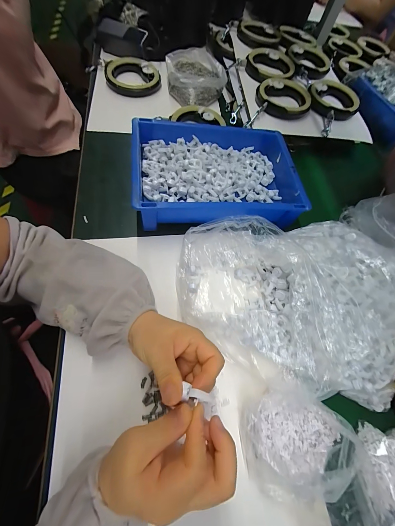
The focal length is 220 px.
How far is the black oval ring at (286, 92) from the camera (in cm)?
52.9
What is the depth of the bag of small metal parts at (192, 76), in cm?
55.7
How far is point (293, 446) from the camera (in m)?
0.247
